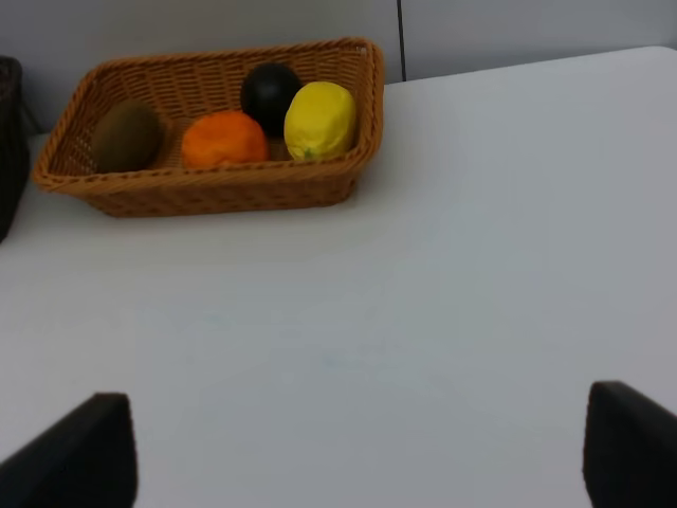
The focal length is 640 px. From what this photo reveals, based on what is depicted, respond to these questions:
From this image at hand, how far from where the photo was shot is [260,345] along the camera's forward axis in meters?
0.464

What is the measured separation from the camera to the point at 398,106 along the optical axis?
0.650 m

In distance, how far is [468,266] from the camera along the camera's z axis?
49.4cm

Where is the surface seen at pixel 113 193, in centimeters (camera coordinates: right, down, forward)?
(-18.2, -5.0, 51.8)

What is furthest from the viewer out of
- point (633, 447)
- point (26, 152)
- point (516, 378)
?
point (26, 152)

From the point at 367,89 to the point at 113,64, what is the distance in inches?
10.38

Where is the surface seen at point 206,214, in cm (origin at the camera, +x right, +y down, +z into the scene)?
(-11.8, -3.6, 56.6)

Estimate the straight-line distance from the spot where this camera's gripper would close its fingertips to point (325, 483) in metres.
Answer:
0.289

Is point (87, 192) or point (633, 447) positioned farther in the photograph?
point (87, 192)

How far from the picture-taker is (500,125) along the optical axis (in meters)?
0.609

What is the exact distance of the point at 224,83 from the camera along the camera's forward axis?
65.9cm

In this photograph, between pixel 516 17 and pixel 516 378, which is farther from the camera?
pixel 516 17

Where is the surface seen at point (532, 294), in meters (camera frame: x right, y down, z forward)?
(0.139, 0.028, 0.468)

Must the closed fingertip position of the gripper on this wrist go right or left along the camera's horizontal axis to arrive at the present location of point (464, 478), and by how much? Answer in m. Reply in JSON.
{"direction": "right", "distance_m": 0.071}

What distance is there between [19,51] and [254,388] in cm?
49.2

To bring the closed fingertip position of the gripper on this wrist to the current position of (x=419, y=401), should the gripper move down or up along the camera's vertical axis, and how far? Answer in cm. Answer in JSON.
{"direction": "down", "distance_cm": 6.5}

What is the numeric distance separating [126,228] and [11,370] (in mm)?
152

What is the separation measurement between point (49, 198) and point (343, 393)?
35.7cm

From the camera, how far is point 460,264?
1.625ft

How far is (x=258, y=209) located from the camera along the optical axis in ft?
1.835

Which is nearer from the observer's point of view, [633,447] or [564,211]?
[633,447]

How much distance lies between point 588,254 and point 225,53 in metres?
0.391

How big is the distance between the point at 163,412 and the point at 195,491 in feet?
0.210

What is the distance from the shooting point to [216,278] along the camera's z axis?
51.3 cm

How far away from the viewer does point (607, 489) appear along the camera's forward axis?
0.364 feet

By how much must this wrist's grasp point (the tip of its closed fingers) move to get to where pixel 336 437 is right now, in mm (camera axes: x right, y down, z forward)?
(-5, 85, 287)

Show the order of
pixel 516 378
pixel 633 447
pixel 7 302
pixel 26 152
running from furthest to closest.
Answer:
pixel 26 152
pixel 7 302
pixel 516 378
pixel 633 447
